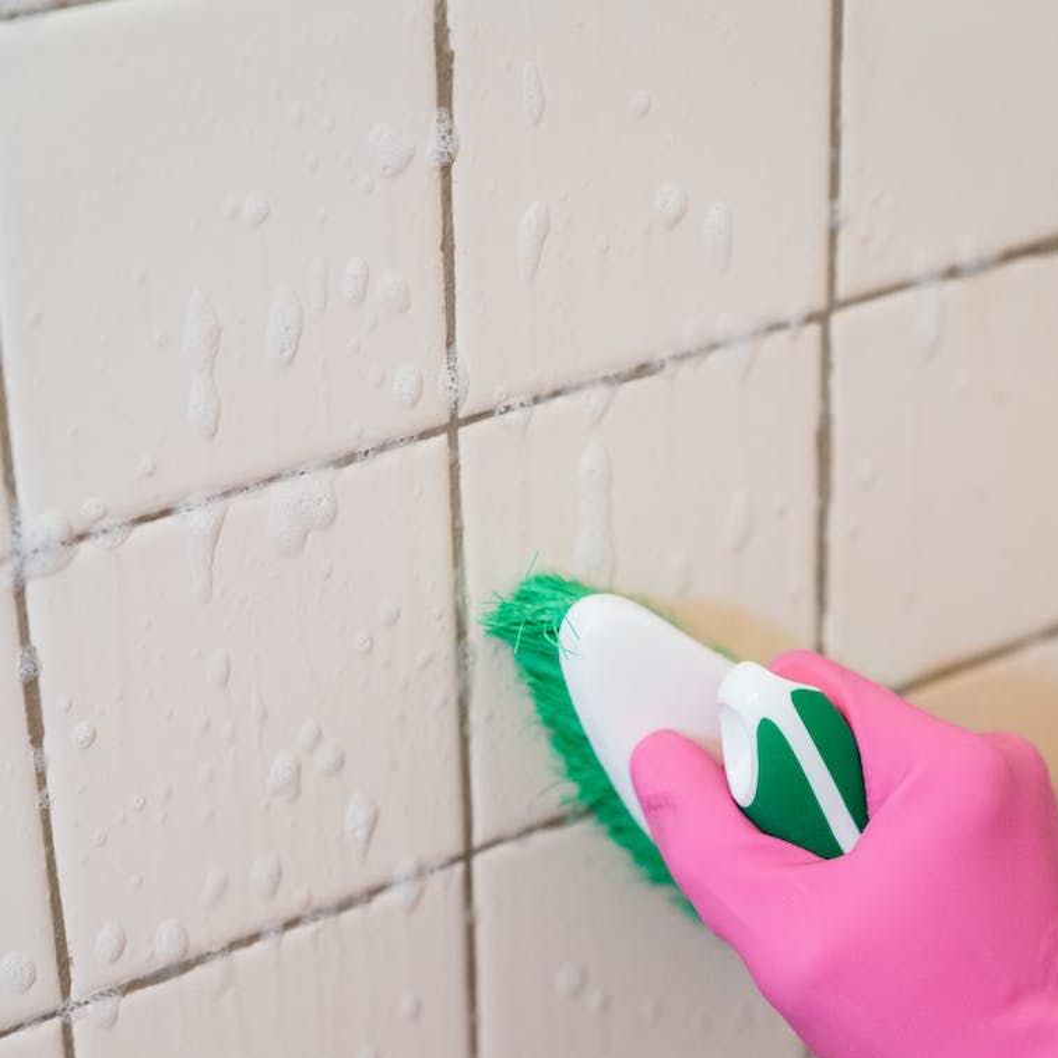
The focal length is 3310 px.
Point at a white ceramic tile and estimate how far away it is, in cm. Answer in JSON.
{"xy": [253, 714], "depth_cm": 80.3}
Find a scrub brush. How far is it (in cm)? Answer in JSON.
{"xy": [686, 695], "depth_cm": 83.2}
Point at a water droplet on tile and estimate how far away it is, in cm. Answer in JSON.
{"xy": [201, 364], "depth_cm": 76.0}
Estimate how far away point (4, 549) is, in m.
0.749
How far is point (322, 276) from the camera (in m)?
0.771
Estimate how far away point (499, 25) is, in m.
0.776
